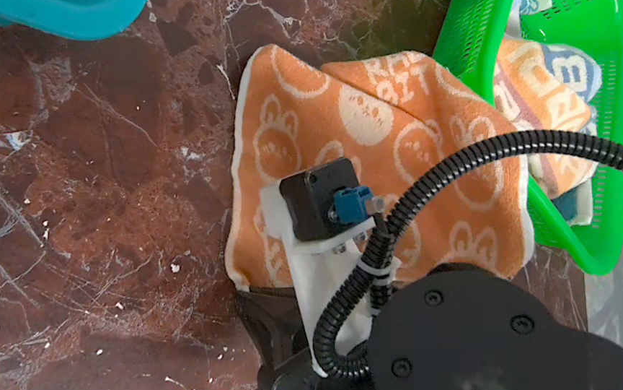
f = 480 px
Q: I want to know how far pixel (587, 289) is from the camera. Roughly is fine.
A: 82 cm
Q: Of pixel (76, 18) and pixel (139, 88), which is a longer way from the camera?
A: Pixel (139, 88)
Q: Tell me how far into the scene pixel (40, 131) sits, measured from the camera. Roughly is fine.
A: 26 cm
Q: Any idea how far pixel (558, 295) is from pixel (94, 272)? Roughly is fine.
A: 60 cm
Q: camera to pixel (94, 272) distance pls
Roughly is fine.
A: 28 cm
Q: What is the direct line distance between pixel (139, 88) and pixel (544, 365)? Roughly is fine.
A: 25 cm
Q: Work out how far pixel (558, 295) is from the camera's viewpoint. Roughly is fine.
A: 69 cm
